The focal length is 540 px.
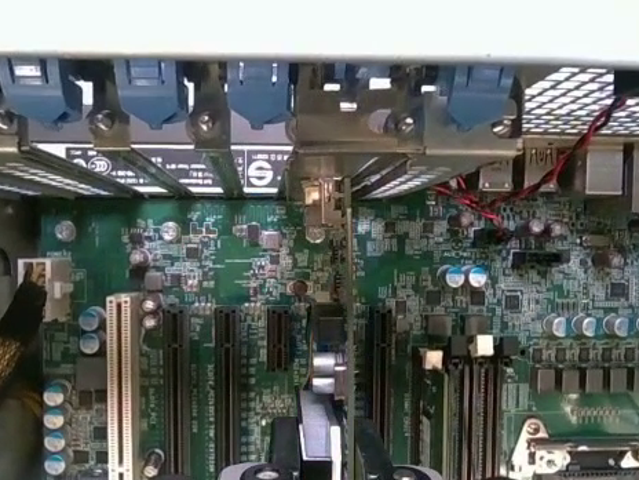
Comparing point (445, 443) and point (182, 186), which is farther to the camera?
point (445, 443)

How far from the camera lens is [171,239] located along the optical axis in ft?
0.70

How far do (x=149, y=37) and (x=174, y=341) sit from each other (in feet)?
0.52

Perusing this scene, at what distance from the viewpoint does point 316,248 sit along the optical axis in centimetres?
22.2

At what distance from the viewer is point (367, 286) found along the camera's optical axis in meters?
0.22

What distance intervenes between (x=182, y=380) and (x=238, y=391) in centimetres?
2.3

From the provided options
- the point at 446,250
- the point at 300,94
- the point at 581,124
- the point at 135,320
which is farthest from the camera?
the point at 446,250

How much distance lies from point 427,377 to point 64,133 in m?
0.17

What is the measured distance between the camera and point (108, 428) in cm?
19.9

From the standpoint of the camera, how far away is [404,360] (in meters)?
0.22

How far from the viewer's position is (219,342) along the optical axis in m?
0.21

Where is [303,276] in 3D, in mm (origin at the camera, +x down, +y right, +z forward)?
(15, -7, 221)

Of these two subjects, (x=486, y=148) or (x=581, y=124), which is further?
(x=581, y=124)

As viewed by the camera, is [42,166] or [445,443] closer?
[42,166]

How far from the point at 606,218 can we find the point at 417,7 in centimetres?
19.5

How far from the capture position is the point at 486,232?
217mm

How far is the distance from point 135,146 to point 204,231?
108mm

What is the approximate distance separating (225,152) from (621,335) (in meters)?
0.19

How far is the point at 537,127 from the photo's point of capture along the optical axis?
18.6 cm

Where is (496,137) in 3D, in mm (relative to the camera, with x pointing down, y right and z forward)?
(-21, 37, 116)

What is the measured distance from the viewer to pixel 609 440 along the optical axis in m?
0.23

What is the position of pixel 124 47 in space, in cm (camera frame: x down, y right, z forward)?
(-2.4, -2.4, 6.7)

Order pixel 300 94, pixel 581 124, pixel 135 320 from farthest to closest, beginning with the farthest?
pixel 135 320 → pixel 581 124 → pixel 300 94
